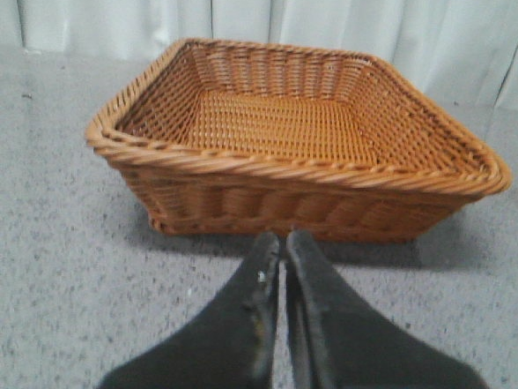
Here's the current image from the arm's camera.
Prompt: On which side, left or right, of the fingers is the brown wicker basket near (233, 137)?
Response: Left.

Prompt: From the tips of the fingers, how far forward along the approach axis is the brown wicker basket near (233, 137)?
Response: Estimated 277 millimeters.

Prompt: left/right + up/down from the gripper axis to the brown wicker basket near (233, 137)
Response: It's 40 millimeters left and 46 millimeters down in the gripper's frame.

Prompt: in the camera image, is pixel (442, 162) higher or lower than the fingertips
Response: In the camera image, pixel (442, 162) appears higher than the fingertips.

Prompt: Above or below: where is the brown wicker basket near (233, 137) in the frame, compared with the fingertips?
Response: The brown wicker basket near (233, 137) appears above the fingertips in the frame.

